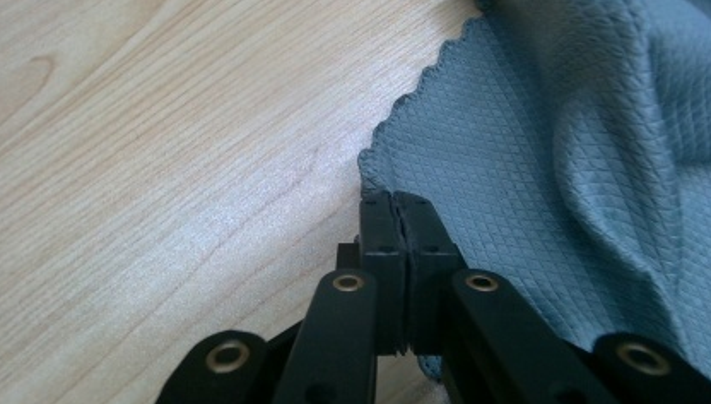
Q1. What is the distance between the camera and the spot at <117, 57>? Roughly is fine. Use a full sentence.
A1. The spot at <117, 57> appears at a camera distance of 13 cm.

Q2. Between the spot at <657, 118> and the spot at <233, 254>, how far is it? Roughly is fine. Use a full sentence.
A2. The estimated distance from the spot at <657, 118> to the spot at <233, 254> is 12 cm.

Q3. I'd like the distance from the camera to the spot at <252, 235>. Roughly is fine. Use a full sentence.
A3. Along the camera's viewing axis, the spot at <252, 235> is 11 cm out.

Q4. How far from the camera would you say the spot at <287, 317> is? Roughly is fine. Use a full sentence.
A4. Seen from the camera, the spot at <287, 317> lies at a depth of 11 cm.

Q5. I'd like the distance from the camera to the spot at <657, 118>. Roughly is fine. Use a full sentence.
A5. Looking through the camera, the spot at <657, 118> is about 8 cm away.

